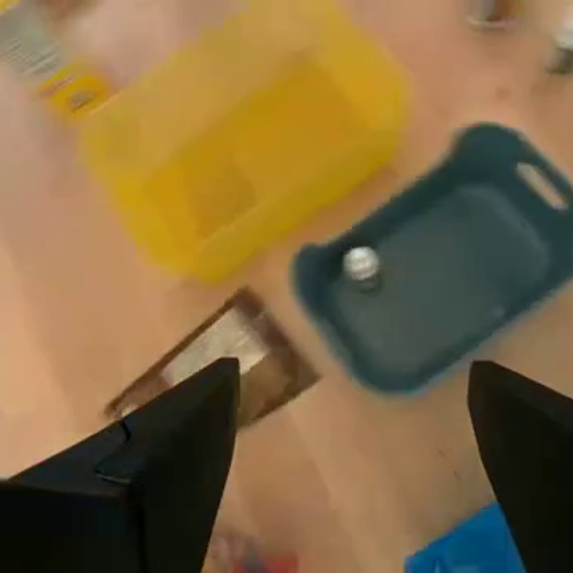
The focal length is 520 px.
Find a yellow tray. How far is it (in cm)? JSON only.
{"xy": [245, 134], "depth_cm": 38.5}
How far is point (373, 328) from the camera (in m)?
0.331
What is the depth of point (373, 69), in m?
0.327
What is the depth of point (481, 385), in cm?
10.0
